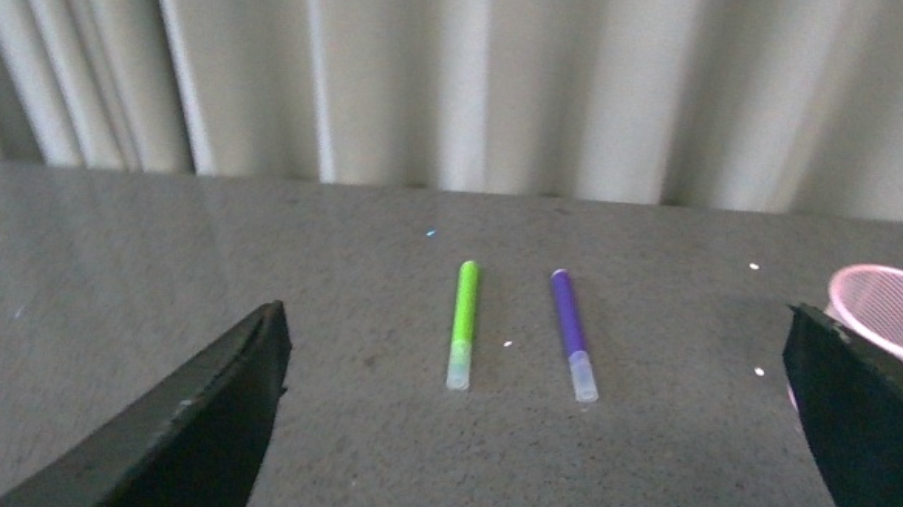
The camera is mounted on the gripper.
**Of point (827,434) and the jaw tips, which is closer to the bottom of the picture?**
point (827,434)

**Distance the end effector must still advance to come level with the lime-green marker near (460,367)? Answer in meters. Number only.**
0.249

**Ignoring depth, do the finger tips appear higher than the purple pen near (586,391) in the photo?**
yes

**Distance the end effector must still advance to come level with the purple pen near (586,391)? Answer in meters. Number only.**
0.235

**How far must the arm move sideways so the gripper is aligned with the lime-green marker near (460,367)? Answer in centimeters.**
left 1.9

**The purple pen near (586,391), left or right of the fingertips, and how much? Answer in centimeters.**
right 7.2

